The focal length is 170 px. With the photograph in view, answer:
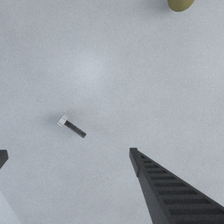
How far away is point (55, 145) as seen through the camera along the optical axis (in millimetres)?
233

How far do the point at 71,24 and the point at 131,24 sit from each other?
6.8 cm

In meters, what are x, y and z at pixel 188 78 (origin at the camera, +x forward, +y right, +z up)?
(0.224, 0.091, 0.041)

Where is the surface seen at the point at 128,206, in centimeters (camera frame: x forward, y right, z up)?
(27.8, 2.5, -15.2)

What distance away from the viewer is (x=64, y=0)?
0.18 metres

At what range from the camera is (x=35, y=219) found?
0.27m

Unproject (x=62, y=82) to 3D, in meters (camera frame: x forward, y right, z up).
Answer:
(0.209, -0.062, 0.037)

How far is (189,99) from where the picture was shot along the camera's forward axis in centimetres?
23.3

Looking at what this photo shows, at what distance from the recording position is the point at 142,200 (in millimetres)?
277

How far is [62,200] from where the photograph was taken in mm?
263

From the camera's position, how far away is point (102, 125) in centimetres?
23.1

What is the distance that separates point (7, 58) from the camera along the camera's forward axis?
0.19m

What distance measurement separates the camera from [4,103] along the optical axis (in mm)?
209
